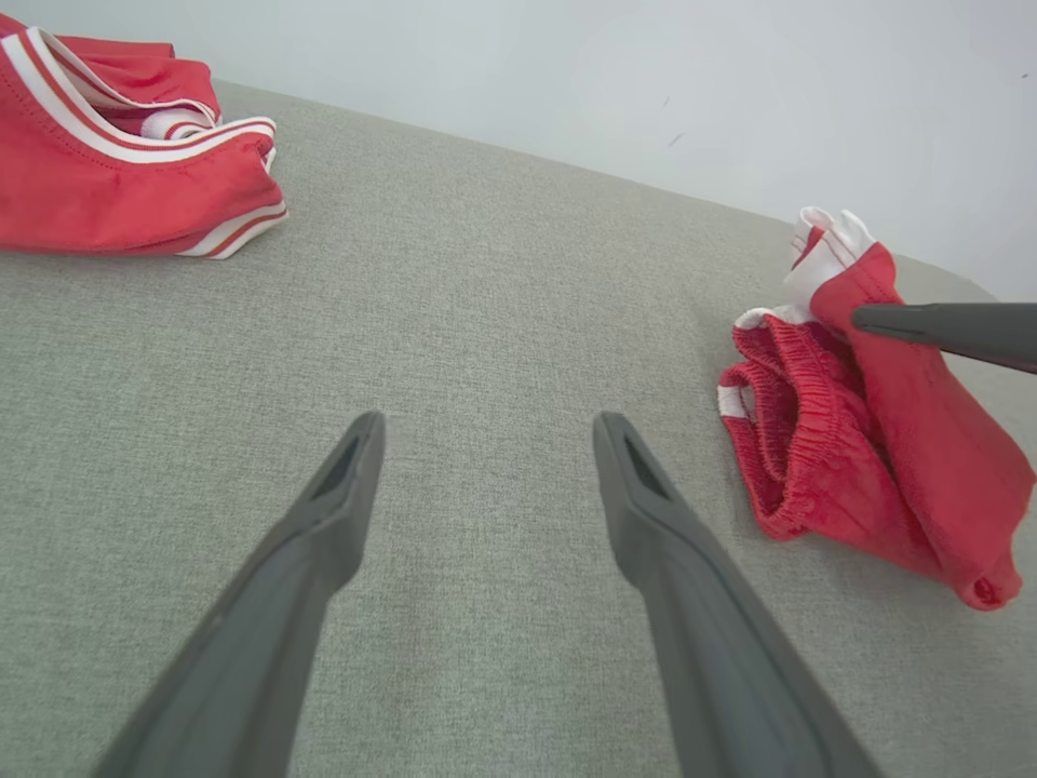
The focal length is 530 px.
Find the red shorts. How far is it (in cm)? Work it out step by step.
Position in the image: (873, 453)
Edges: (752, 508), (952, 375)
Span in the image = √((952 - 752)² + (508 - 375)²) = 240 px
Actual span ≈ 9.6 cm
Distance from the camera = focal length × actual span / span in the image = 530 × 9.6 / 240 = 21.2 cm
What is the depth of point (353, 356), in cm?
23.3
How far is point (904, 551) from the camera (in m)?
0.220
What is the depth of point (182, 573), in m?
0.171
